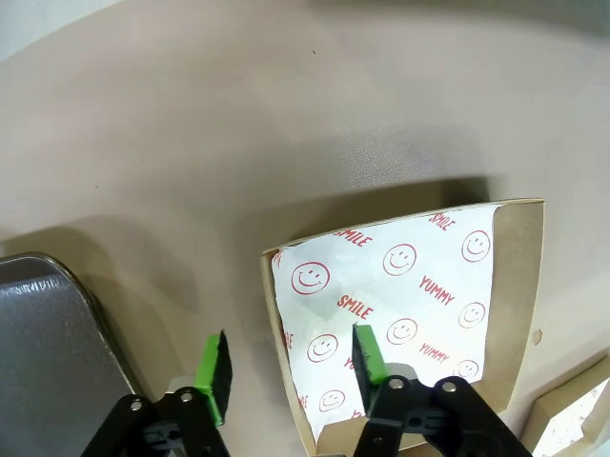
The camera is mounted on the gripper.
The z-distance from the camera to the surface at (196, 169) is 15.1 cm.
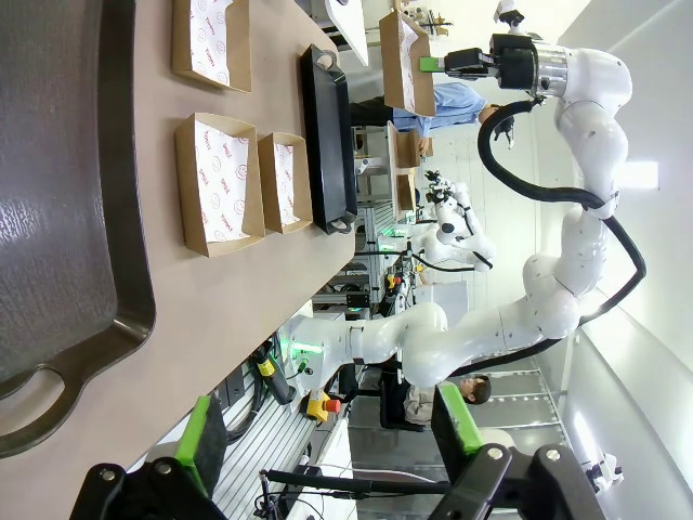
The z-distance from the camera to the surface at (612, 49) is 239.7 cm.
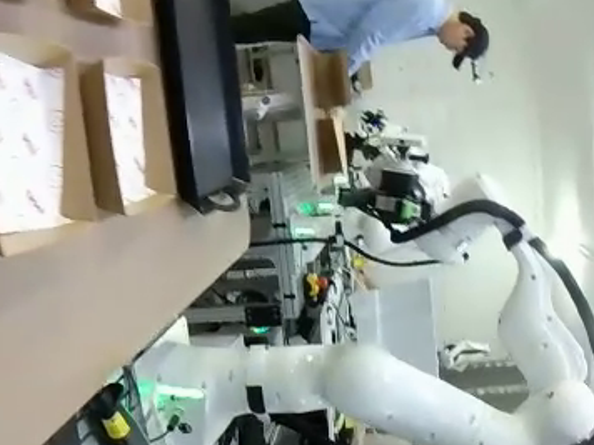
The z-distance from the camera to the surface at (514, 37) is 444.0 cm.
